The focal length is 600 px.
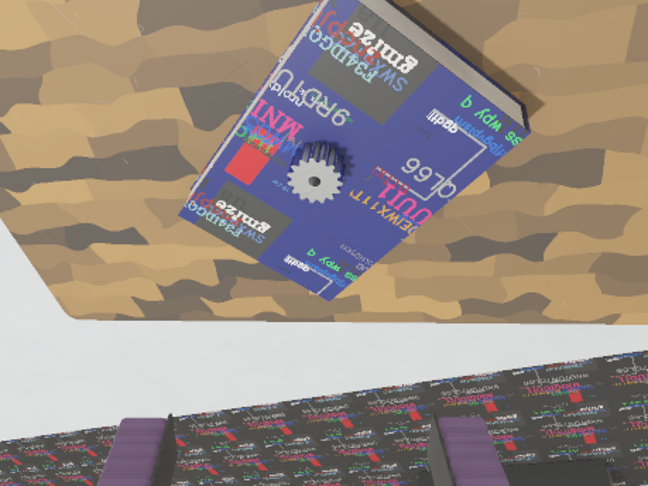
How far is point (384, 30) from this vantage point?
321mm

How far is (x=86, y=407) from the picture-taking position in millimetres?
719

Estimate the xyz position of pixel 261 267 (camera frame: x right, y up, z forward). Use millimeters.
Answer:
(-53, -21, 503)

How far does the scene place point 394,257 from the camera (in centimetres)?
47.5

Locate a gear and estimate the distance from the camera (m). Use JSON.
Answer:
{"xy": [316, 171], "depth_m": 0.365}

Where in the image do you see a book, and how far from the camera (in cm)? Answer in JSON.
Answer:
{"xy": [381, 127], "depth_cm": 36.1}

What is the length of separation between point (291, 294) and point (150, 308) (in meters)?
0.145

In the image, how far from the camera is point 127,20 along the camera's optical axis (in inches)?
14.49

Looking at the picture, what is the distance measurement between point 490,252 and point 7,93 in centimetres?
36.8

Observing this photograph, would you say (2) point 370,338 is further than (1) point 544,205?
Yes

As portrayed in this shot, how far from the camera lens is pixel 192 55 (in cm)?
37.9

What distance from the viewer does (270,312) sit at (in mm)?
543

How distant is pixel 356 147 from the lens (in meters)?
0.372

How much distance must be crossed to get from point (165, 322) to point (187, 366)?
0.238ft

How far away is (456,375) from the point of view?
571mm

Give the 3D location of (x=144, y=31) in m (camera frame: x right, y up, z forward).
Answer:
(-0.111, 0.131, 0.372)

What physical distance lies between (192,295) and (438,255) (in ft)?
0.737
